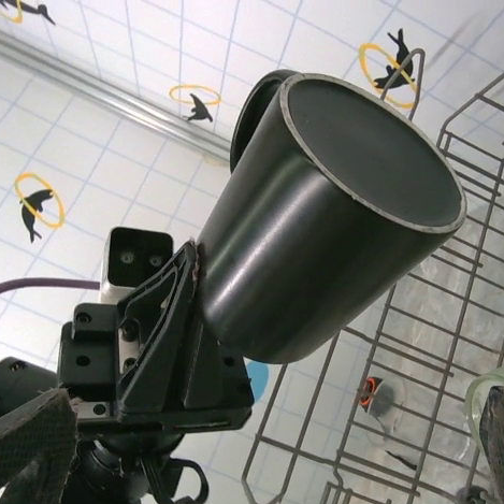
Counting only the direction the gripper points, the black mug is ahead of the jaw tips by 0.046m.
The side-to-side move that centers the gripper on the black mug is 0.018m right.
In the eye-in-hand camera, the up/down gap between the gripper's aim and the black mug is 0.036m up.
